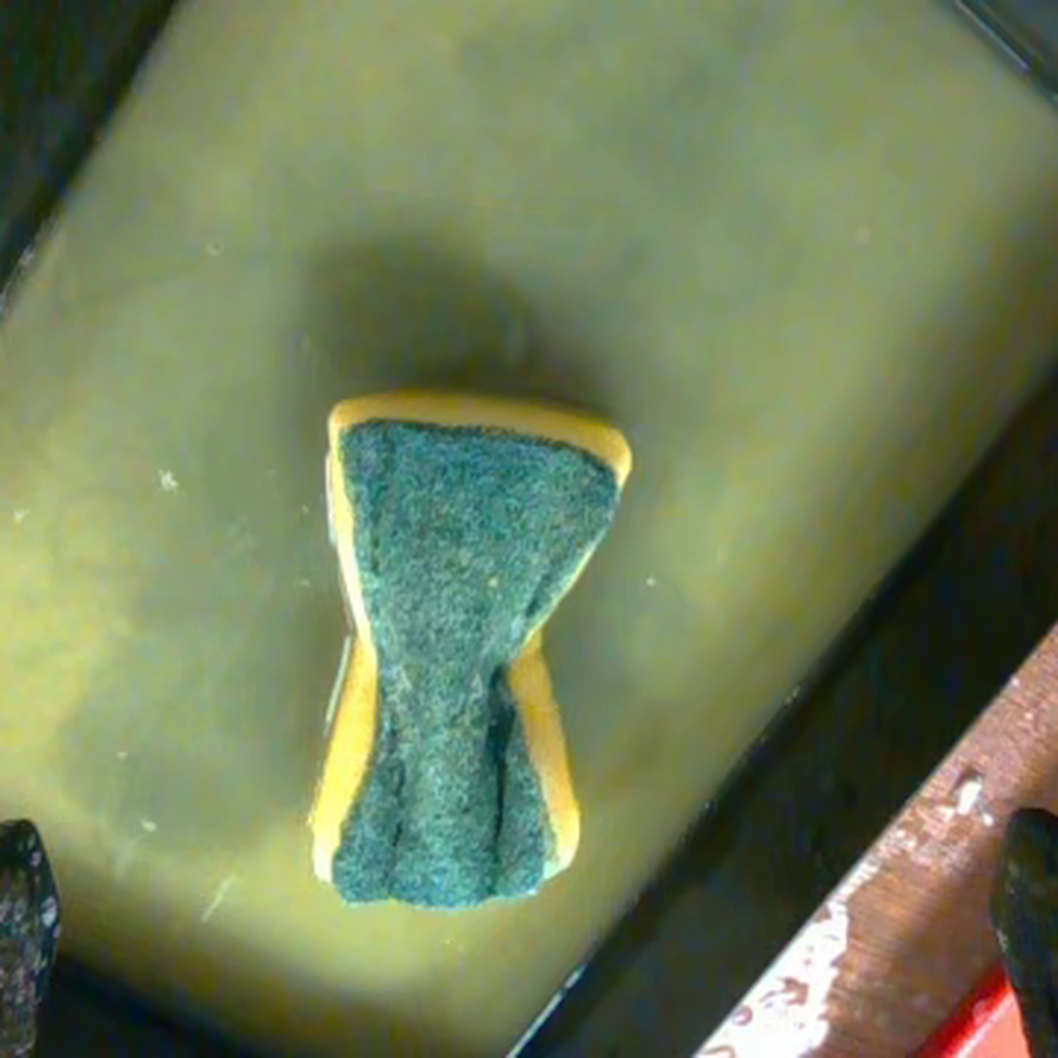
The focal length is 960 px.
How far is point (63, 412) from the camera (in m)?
0.174
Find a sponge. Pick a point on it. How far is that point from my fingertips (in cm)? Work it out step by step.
Where the fingertips would meet: at (522, 869), depth ~ 9.5 cm
Sponge: at (474, 480), depth ~ 16.2 cm
Ahead = object depth - fingertip depth = 16.2 - 9.5 = 6.7 cm
Right of the fingertips ~ -0.9 cm
Down from the fingertips ~ -4.2 cm
Straight-line distance = sqrt(ahead**2 + right**2 + down**2) = sqrt(6.7**2 + (-0.9)**2 + (-4.2)**2) = 8.0 cm
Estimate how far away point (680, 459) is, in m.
0.191
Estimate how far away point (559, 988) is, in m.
0.219
